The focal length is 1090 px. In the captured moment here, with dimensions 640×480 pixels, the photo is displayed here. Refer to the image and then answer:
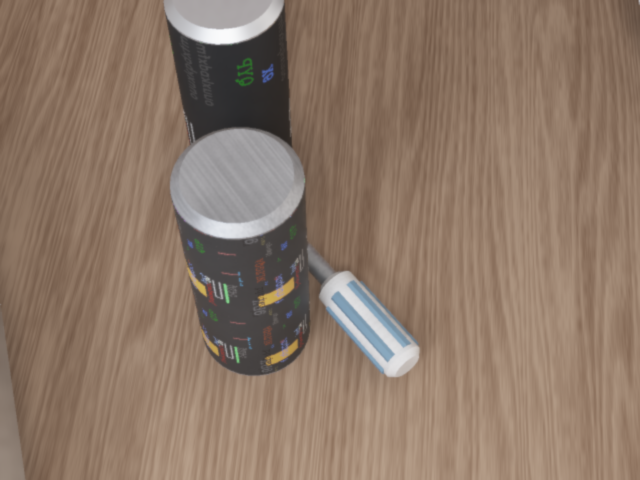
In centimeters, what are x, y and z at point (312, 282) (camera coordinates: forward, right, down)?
(55.4, -0.4, 2.2)

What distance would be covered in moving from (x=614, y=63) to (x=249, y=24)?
0.840 ft

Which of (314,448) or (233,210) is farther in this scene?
(314,448)

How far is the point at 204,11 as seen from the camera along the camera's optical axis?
47.1 centimetres

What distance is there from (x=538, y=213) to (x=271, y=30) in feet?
0.608

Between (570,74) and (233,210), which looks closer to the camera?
(233,210)

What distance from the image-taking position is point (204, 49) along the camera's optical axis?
472 mm

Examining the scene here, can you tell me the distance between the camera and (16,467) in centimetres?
48.7

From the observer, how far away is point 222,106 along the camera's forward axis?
1.652 feet

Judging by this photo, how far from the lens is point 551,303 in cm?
54.6

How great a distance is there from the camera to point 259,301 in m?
0.460

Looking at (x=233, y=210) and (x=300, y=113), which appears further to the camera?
(x=300, y=113)

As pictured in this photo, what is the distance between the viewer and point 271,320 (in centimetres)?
47.8

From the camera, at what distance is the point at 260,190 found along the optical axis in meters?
0.422

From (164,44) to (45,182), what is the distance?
0.370ft

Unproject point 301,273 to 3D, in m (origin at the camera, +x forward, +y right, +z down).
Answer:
(0.469, -0.008, 0.014)

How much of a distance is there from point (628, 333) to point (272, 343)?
0.178m

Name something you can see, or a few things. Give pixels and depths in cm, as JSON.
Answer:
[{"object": "can", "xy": [245, 247], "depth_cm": 42.2}]
